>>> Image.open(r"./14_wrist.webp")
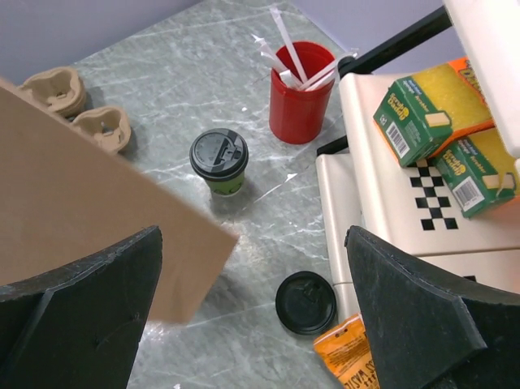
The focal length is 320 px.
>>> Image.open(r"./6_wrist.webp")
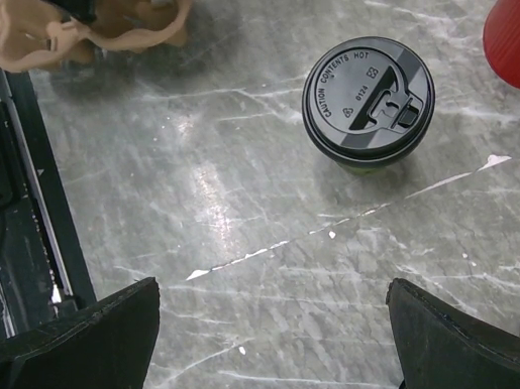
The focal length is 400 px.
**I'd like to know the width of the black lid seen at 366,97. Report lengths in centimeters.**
Approximately 8.8cm.

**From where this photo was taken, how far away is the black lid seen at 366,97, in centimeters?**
Approximately 26.6cm.

